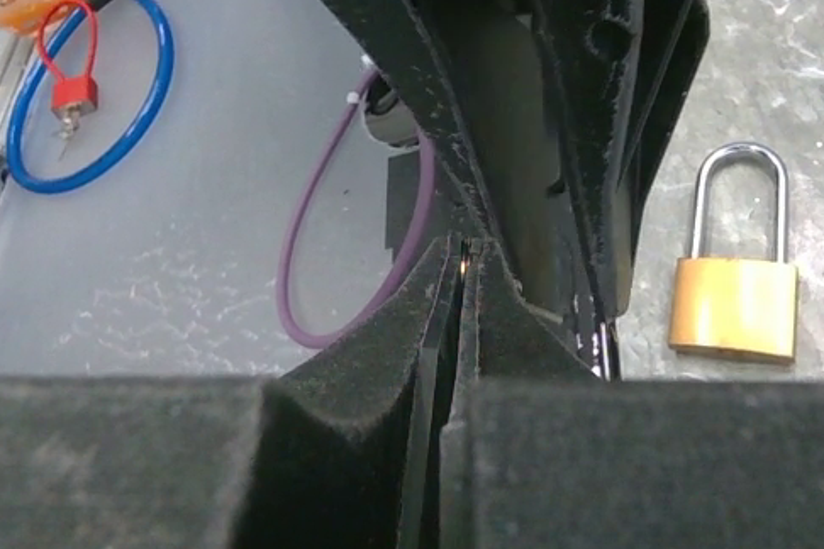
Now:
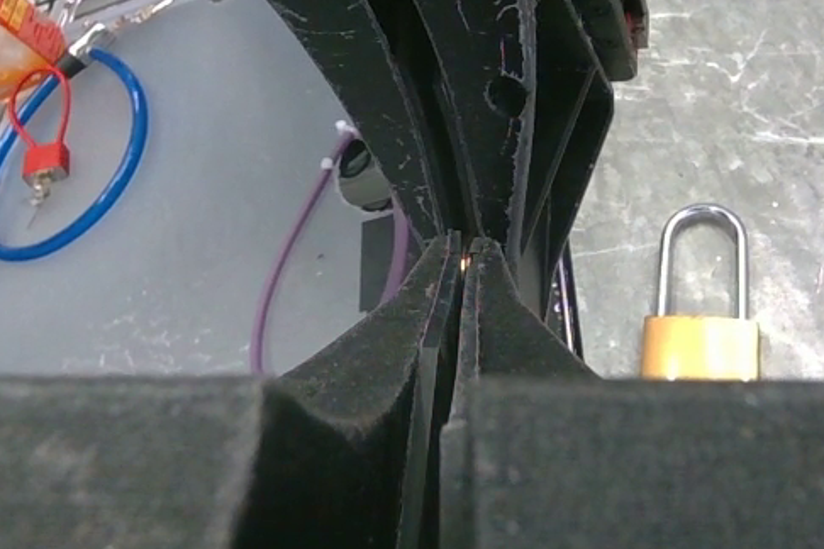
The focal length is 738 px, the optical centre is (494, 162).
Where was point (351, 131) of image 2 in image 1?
[377, 69]
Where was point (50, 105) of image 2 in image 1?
[77, 38]
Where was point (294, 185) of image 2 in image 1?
[320, 120]
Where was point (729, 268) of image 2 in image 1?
[768, 210]
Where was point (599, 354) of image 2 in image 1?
[630, 296]
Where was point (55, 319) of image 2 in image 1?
[86, 251]
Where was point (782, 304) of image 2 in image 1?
[823, 247]
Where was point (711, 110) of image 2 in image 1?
[753, 45]
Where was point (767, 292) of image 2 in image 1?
[807, 235]
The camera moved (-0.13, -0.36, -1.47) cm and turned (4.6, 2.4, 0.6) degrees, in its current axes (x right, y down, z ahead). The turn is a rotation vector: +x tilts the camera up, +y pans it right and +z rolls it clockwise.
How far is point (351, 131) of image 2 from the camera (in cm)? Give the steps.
Match in image 1: (377, 69)
Lens distortion: small
Corrected for the turn = (377, 69) rotated by (-4.6, -2.4, -0.6) degrees = (345, 130)
Parallax in x = 345 - 351 = -6 px, too small to triangulate
Depth ≈ 53.7 cm
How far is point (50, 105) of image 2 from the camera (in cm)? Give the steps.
Match in image 1: (77, 38)
Lens distortion: small
Corrected for the turn = (77, 38) rotated by (-4.6, -2.4, -0.6) degrees = (39, 101)
Parallax in x = 39 - 50 = -11 px
Pixels from centre = 39 - 494 = -455 px
Depth = (focal length * move right - pixels from centre * move ahead) / parallax = (738 * (-0.13) - (-455) * (-1.47)) / (-11) = (-95.94 - 668.85) / (-11) = -764.79 / (-11) = 69.5 cm
